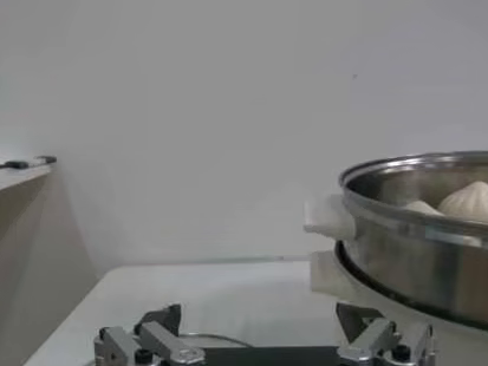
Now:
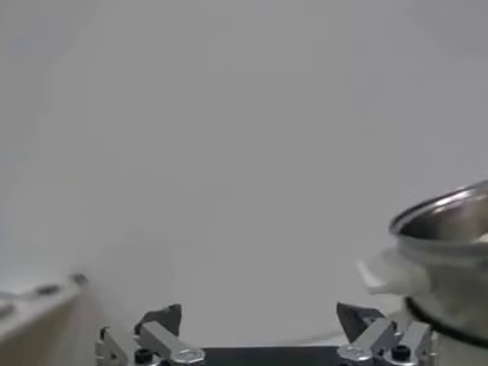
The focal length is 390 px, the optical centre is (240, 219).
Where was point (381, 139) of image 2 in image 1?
[367, 88]
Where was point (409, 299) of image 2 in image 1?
[341, 242]
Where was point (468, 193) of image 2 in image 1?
[418, 160]
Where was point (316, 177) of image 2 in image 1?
[297, 111]
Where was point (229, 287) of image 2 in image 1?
[193, 197]
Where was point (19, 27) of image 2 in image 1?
out of view
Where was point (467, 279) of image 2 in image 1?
[384, 236]
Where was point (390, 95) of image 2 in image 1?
[388, 44]
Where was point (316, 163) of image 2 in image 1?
[300, 97]
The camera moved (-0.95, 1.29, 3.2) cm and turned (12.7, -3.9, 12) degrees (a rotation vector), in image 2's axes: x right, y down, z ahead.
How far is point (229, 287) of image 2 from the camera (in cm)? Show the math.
Same point in image 1: (193, 197)
Lens distortion: small
Corrected for the turn = (193, 197) rotated by (-12.7, 3.9, -12) degrees = (225, 291)
Shift in x = 225 - 229 = -4 px, too small to triangulate
Depth by eye ≈ 68.1 cm
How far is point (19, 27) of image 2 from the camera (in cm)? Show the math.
Same point in image 1: out of view, so can't triangulate
Depth by eye ≈ 66.3 cm
